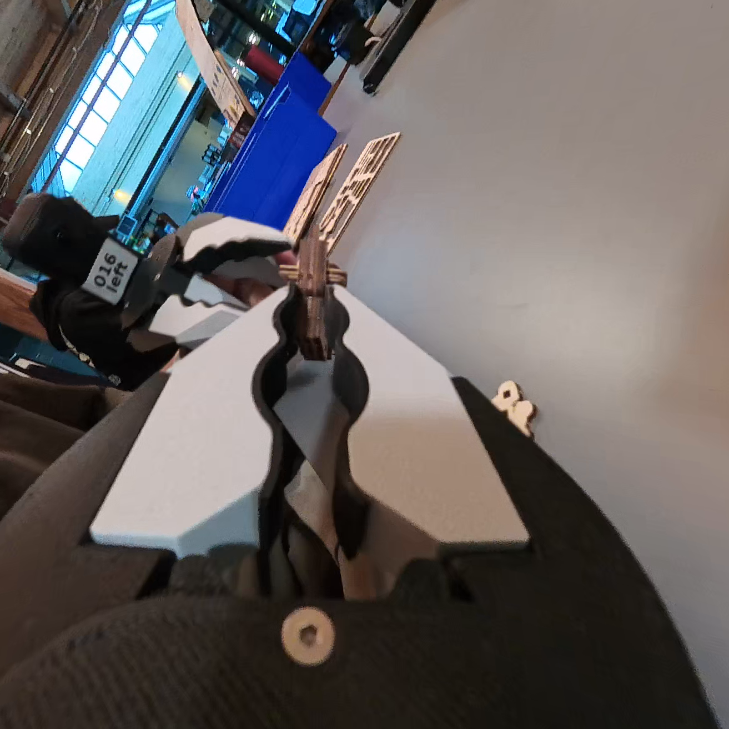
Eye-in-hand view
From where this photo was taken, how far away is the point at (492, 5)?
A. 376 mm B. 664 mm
A. 376 mm

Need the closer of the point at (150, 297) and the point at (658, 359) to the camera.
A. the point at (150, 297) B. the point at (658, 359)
B. the point at (658, 359)

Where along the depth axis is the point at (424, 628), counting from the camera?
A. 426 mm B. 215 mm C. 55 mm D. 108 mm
C. 55 mm

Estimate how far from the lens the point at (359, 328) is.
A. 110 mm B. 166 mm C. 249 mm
A. 110 mm

